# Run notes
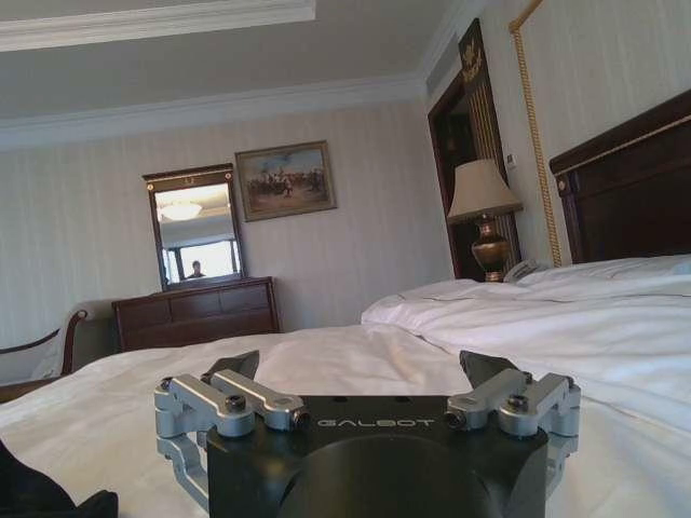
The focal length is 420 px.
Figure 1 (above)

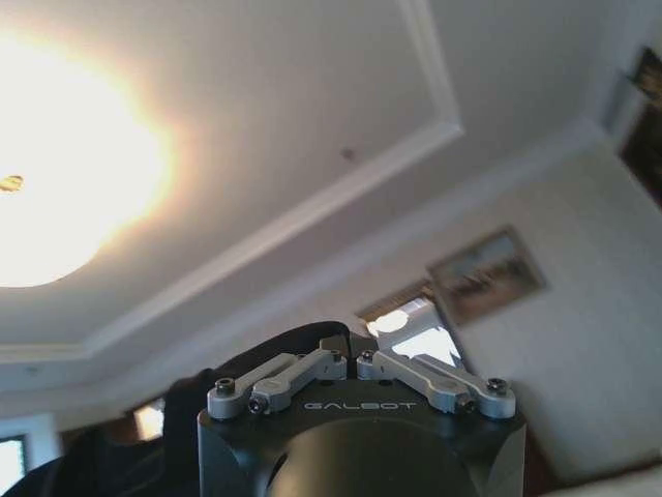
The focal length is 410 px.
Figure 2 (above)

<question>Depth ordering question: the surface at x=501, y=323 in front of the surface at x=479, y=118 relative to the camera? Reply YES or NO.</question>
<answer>NO</answer>
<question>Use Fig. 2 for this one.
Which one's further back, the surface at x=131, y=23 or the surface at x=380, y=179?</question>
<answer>the surface at x=380, y=179</answer>
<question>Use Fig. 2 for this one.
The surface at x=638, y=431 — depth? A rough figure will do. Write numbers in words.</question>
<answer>two hundred eighty-two centimetres</answer>
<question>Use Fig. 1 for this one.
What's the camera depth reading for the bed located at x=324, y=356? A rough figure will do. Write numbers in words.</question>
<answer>ninety-one centimetres</answer>
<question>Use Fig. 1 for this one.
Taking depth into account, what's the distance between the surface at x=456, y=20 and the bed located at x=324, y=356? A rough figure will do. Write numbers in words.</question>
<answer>two hundred eighty-four centimetres</answer>
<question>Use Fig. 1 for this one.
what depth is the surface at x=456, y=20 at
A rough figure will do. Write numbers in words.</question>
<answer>two hundred eighty-eight centimetres</answer>
